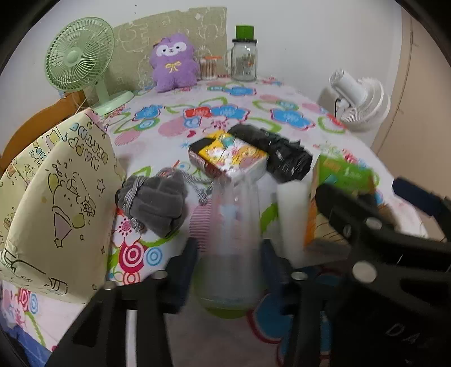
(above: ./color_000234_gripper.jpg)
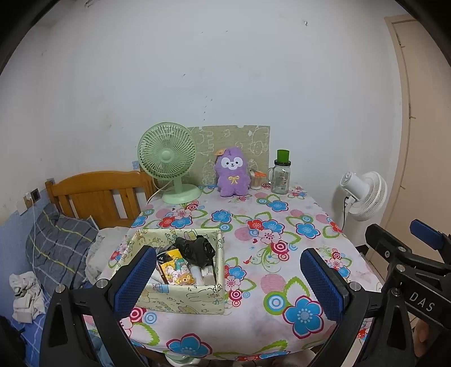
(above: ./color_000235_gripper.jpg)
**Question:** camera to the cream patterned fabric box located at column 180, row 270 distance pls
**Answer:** Around 284 mm.

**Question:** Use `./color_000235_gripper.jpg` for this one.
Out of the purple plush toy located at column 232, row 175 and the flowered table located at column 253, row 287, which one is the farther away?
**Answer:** That's the purple plush toy.

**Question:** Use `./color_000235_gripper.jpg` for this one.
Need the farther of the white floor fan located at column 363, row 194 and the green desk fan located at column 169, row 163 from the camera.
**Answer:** The white floor fan is further away.

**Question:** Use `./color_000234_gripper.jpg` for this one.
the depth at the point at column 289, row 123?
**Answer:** Maybe 257 mm.

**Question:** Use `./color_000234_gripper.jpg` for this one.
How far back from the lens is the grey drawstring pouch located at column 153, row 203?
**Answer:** Its depth is about 124 mm.

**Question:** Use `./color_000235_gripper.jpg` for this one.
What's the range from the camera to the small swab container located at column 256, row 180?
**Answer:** I'd say 770 mm.

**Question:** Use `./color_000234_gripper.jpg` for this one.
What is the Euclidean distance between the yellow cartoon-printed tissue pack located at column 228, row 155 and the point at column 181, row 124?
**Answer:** I get 144 mm.

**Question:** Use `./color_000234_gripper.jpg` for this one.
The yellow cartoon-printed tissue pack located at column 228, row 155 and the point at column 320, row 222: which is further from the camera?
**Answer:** The yellow cartoon-printed tissue pack located at column 228, row 155 is more distant.

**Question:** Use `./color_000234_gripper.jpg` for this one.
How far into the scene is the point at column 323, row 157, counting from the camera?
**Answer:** Depth: 120 mm.

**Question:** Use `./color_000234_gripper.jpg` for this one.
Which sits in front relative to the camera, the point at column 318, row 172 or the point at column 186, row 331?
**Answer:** I'd say the point at column 186, row 331.

